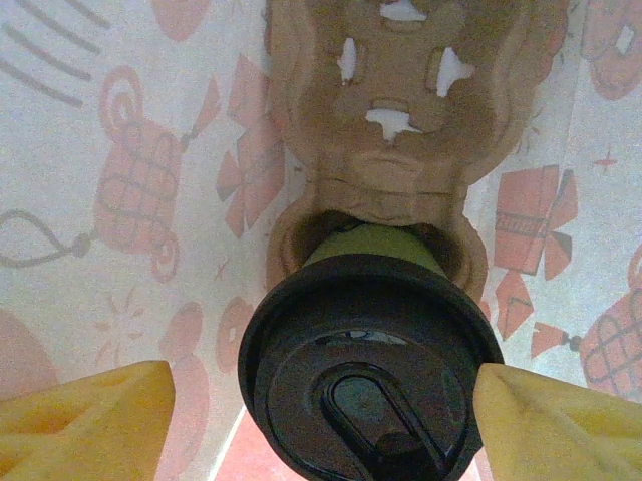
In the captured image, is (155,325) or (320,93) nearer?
(155,325)

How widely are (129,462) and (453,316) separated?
3.36 inches

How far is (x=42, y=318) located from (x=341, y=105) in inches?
4.49

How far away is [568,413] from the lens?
69 millimetres

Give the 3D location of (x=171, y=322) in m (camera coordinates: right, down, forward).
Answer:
(-0.042, 0.023, 0.113)

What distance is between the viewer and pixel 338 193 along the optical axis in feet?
0.49

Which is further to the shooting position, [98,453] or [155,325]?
[155,325]

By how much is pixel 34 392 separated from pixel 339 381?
0.07 meters

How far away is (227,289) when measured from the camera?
0.14 meters

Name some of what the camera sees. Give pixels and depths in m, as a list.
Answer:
- brown pulp carrier [401, 111]: 0.143 m
- takeout coffee [366, 372]: 0.110 m

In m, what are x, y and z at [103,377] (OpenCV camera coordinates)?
(-0.044, 0.028, 0.080)

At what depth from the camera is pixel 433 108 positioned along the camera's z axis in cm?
14.0

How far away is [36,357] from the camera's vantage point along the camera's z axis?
7.5cm

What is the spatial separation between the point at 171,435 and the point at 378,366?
69 millimetres

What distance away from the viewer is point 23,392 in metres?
0.07

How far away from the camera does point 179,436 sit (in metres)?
0.12

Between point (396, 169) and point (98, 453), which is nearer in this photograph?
point (98, 453)

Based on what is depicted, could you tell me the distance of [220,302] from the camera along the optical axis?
0.14 metres
